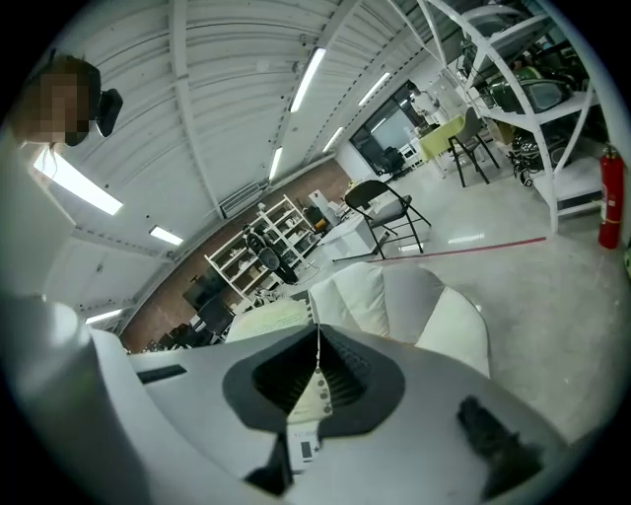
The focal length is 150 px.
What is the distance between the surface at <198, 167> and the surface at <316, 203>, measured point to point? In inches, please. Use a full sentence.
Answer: In the real scene, the surface at <198, 167> and the surface at <316, 203> are separated by 150.3 in, point to point.
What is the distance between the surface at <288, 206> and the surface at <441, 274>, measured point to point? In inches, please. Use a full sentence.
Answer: In the real scene, the surface at <288, 206> and the surface at <441, 274> are separated by 191.4 in, point to point.
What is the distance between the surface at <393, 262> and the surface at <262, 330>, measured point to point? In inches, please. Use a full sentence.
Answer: In the real scene, the surface at <393, 262> and the surface at <262, 330> are separated by 57.4 in, point to point.
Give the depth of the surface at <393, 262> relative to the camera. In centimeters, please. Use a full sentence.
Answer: The camera sees the surface at <393, 262> at a depth of 141.2 cm.
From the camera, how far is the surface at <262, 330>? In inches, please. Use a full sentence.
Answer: The surface at <262, 330> is at a depth of 9.2 in.
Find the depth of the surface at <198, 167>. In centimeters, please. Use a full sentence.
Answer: Looking through the camera, the surface at <198, 167> is about 196.2 cm away.
